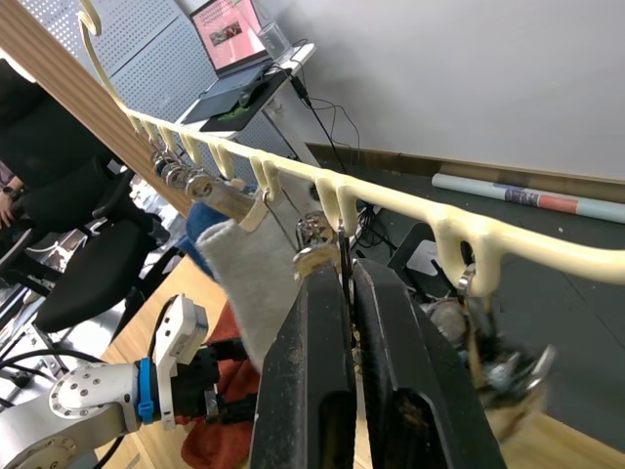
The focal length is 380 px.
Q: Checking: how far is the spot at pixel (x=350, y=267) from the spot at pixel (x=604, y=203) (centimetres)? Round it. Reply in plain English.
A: Measured point to point, the spot at pixel (x=350, y=267) and the spot at pixel (x=604, y=203) are 117 cm apart.
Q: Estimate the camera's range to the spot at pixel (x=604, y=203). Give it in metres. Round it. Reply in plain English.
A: The spot at pixel (x=604, y=203) appears at a camera distance of 0.99 m.
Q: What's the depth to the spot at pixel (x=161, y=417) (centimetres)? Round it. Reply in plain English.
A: The estimated depth of the spot at pixel (x=161, y=417) from the camera is 31 cm.
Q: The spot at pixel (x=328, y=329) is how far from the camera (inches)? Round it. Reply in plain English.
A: The z-distance from the camera to the spot at pixel (x=328, y=329) is 3 in.
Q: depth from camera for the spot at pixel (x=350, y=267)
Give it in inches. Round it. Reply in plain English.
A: The range from the camera to the spot at pixel (x=350, y=267) is 4 in.
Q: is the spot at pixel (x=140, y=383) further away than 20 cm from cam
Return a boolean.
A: True
